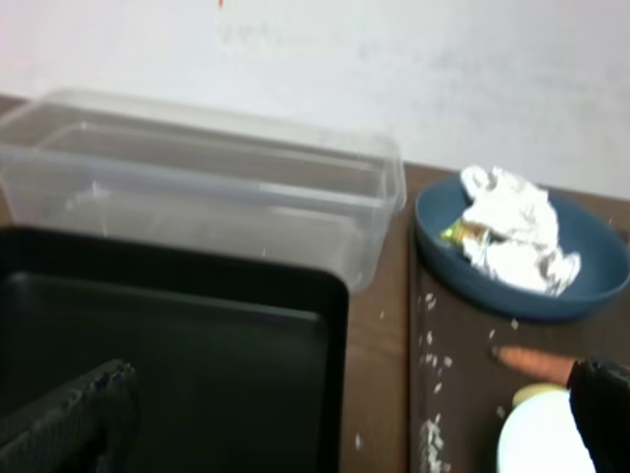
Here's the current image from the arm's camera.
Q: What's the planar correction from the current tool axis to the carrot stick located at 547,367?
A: To line the gripper up with the carrot stick located at 547,367 in its own frame, it should move 0.140 m right and 0.165 m down.
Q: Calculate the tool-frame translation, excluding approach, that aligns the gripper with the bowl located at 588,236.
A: The in-plane displacement from the gripper axis to the bowl located at 588,236 amounts to 0.236 m right and 0.142 m down.
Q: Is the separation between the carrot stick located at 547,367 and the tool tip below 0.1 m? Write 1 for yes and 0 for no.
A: 0
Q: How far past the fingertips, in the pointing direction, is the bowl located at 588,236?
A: Counting only the direction the gripper points, the bowl located at 588,236 is ahead of the jaw tips by 0.333 m.
